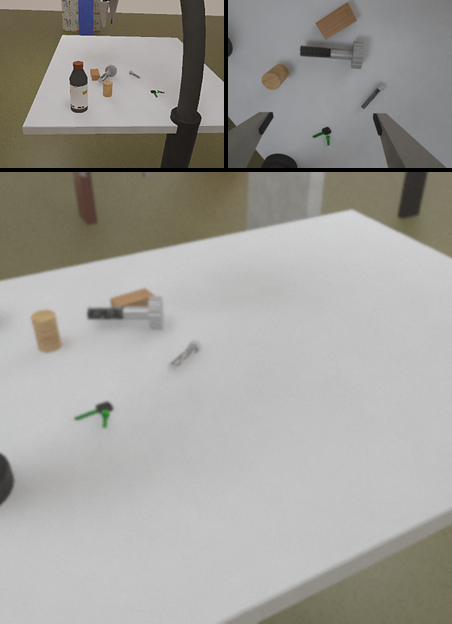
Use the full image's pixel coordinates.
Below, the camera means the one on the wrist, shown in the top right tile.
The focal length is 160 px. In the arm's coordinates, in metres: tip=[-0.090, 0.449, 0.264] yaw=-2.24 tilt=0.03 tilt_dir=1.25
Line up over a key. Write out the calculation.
Key: at (323, 132)
Going straight down, the gripper lands at: (335, 52)
Error right in the image ≈ -0.029 m
Error up in the image ≈ -0.197 m
Image right, in the arm's axes = (cos(yaw), sin(yaw)) = (cos(-2.24), sin(-2.24)) = (-0.620, -0.784)
Image up, in the arm's axes = (-sin(yaw), cos(yaw)) = (0.784, -0.620)
Move = error right × image right + error up × image up = -0.029 × (-0.620, -0.784) + (-0.197) × (0.784, -0.620) = (-0.136, 0.145) m
Target = tip + move = (-0.090, 0.449) + (-0.136, 0.145) = (-0.226, 0.594) m
Length of the move = √((-0.136)² + 0.145²) = 0.199 m
Lined up before the move (within 0.02 m)? 0.199 ≥ 0.02, so no
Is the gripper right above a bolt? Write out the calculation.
Bolt: at (337, 53)
Going straight down, the gripper lands at: (335, 52)
Error right in the image ≈ 0.002 m
Error up in the image ≈ -0.001 m
Image right, in the arm's axes = (cos(yaw), sin(yaw)) = (cos(-2.24), sin(-2.24)) = (-0.620, -0.784)
Image up, in the arm's axes = (-sin(yaw), cos(yaw)) = (0.784, -0.620)
Move = error right × image right + error up × image up = 0.002 × (-0.620, -0.784) + (-0.001) × (0.784, -0.620) = (-0.002, -0.001) m
Target = tip + move = (-0.090, 0.449) + (-0.002, -0.001) = (-0.092, 0.448) m
Length of the move = √((-0.002)² + (-0.001)²) = 0.002 m
Lined up (within 0.02 m)? 0.002 < 0.02, so yes
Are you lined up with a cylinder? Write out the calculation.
Cylinder: at (275, 77)
Going straight down, the gripper lands at: (335, 52)
Error right in the image ≈ -0.103 m
Error up in the image ≈ -0.041 m
Image right, in the arm's axes = (cos(yaw), sin(yaw)) = (cos(-2.24), sin(-2.24)) = (-0.620, -0.784)
Image up, in the arm's axes = (-sin(yaw), cos(yaw)) = (0.784, -0.620)
Move = error right × image right + error up × image up = -0.103 × (-0.620, -0.784) + (-0.041) × (0.784, -0.620) = (0.032, 0.106) m
Target = tip + move = (-0.090, 0.449) + (0.032, 0.106) = (-0.058, 0.555) m
Length of the move = √(0.032² + 0.106²) = 0.111 m
Lined up (within 0.02 m)? 0.111 ≥ 0.02, so no
